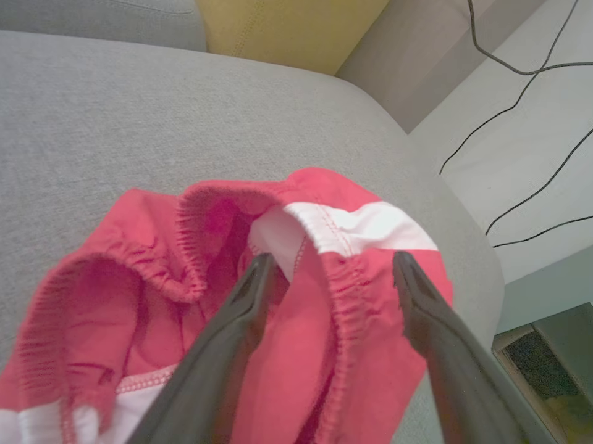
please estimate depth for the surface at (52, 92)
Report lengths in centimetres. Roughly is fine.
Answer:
About 20 cm.
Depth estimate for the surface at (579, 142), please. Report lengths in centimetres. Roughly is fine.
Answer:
I'd estimate 60 cm.
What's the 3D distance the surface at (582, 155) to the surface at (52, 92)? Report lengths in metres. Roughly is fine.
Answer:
Straight line: 0.89 m.
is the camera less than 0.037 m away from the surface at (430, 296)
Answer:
No
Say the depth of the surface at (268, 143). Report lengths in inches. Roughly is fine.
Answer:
It's roughly 11 in from the lens.
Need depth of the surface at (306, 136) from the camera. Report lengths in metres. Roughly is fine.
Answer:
0.33 m from the camera.
